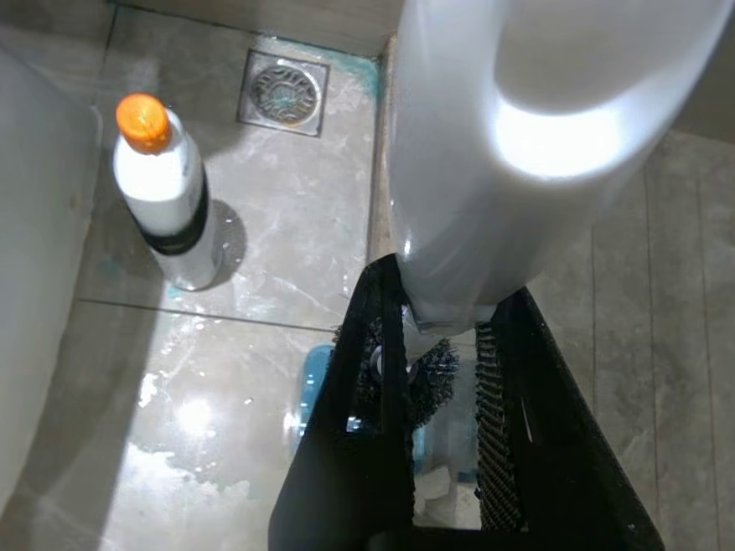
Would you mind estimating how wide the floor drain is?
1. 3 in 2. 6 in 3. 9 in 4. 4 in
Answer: 4
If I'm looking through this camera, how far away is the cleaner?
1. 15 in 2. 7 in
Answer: 1
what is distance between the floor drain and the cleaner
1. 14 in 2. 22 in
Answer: 1
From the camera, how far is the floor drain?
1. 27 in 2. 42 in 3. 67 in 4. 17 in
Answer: 1
